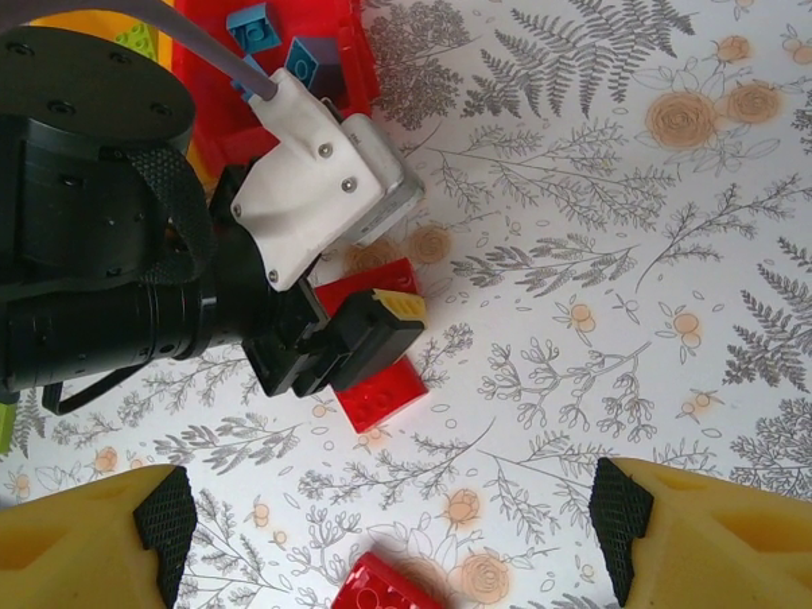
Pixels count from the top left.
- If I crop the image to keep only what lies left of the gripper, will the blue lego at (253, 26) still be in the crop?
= yes
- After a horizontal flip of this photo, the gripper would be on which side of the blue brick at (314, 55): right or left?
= left
